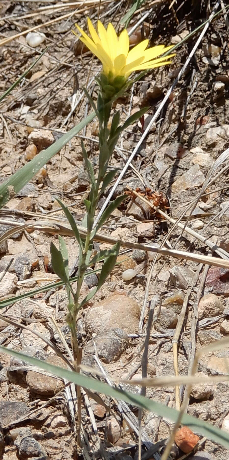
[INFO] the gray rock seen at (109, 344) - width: 14 millimeters.
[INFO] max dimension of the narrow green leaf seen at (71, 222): 22 millimeters.
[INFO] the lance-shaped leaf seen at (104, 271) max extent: 28 millimeters.
